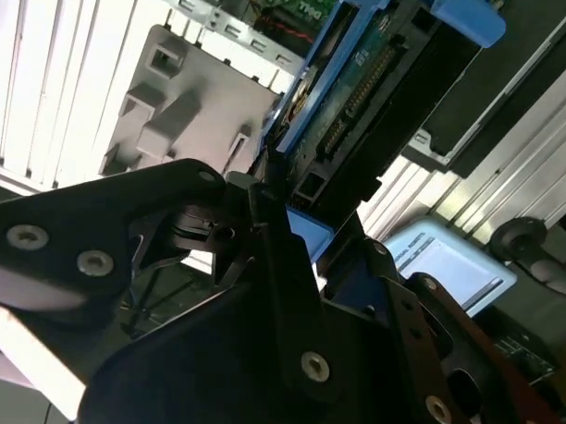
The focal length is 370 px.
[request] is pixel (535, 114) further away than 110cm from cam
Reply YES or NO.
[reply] NO
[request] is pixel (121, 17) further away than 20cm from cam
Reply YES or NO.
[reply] YES
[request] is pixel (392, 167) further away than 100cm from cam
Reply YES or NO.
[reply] NO
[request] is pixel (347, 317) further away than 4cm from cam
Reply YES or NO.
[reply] YES
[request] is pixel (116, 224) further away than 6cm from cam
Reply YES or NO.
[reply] YES
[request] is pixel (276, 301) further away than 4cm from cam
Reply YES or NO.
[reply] YES
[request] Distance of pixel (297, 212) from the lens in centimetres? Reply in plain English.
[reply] It's 12.3cm away.
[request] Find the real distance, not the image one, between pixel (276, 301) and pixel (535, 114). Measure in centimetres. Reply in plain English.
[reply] Around 54.1cm.
